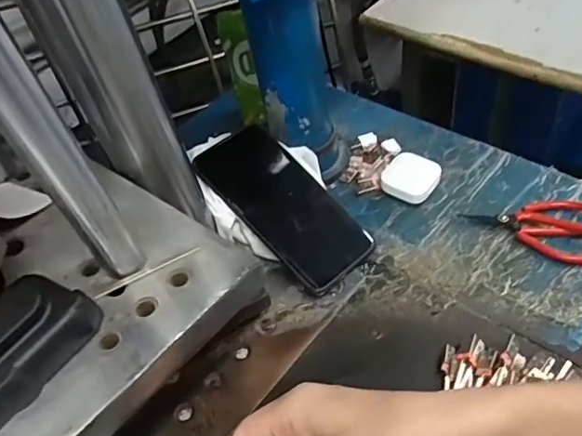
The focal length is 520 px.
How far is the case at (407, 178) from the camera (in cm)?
49.3
